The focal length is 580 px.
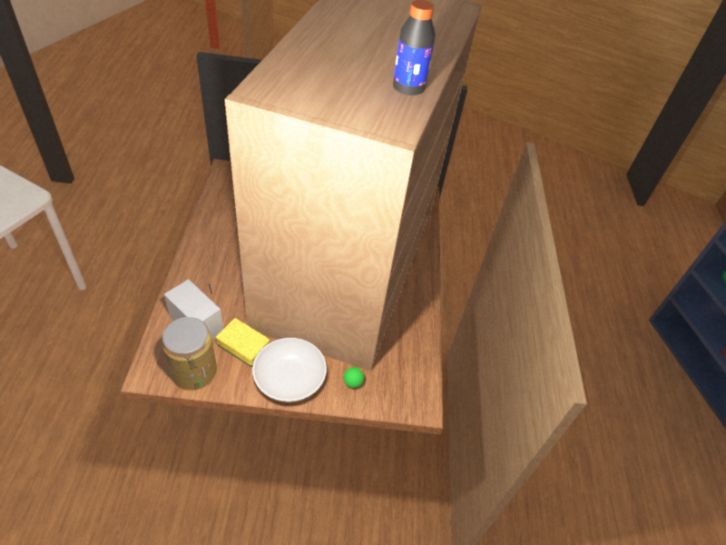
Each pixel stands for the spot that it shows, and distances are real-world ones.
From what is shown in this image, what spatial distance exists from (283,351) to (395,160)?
52.6cm

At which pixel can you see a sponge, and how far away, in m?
[241,341], 1.128 m

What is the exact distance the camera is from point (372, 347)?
1.087 m

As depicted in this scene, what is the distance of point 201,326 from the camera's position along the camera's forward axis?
1031mm

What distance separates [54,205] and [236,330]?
1.776 m

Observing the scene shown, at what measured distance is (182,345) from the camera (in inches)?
39.42

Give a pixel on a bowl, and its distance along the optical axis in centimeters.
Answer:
(289, 370), 112.8 centimeters

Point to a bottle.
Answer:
[415,50]

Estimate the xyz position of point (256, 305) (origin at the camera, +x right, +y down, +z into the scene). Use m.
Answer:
(-0.206, 0.064, 1.113)

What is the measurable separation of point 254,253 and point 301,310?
0.146 metres

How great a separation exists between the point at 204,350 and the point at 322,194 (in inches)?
14.76

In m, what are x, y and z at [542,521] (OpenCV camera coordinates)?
(0.559, 0.777, 1.798)

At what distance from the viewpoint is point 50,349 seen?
6.676 ft

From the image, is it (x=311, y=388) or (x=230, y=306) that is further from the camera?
(x=230, y=306)

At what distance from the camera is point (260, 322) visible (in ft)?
3.778

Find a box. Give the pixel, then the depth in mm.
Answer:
(193, 306), 1119 mm

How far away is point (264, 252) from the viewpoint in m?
0.989

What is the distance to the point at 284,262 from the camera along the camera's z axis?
99.2 cm

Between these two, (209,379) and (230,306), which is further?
(230,306)

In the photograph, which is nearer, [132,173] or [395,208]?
[395,208]

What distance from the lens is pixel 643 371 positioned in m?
2.209
